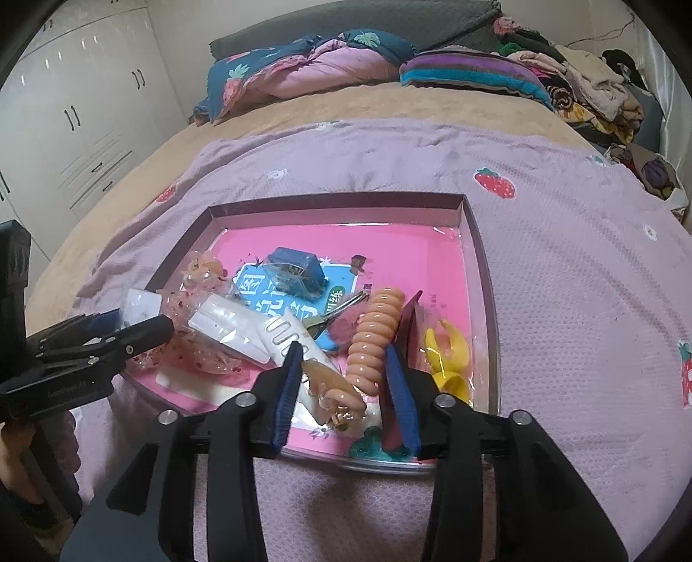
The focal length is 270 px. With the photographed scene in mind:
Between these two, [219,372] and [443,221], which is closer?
[219,372]

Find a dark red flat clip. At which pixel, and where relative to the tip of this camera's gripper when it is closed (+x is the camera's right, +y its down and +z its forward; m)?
[410,320], offset (0.039, -0.014, 0.027)

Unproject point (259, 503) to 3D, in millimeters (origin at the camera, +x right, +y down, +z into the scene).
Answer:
(-54, 141, 120)

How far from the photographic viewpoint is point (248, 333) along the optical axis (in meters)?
0.184

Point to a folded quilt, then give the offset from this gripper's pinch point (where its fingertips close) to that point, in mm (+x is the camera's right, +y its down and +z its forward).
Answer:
(312, 73), offset (-137, -932, 732)

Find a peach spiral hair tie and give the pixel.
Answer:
(376, 341)

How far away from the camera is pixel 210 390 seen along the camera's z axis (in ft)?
0.580

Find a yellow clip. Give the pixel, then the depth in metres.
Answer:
(447, 352), 0.139 metres

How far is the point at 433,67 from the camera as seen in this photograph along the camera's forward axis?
70.5 centimetres

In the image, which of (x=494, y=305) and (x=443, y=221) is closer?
(x=494, y=305)

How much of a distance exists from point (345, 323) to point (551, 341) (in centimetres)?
15.5

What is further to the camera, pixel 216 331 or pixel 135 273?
pixel 135 273

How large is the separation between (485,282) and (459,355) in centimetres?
5.7

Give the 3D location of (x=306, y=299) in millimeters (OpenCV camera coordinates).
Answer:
(-31, 13, 218)

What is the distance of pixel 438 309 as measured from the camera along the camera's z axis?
0.192 metres

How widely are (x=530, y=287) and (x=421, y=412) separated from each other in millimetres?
174

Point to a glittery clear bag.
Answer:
(190, 346)

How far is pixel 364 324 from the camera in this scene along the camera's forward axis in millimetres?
129

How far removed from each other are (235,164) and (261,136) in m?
0.105

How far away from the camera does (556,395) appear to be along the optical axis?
4.92 inches

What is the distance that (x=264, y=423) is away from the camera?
70 millimetres

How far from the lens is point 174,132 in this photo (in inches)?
76.24
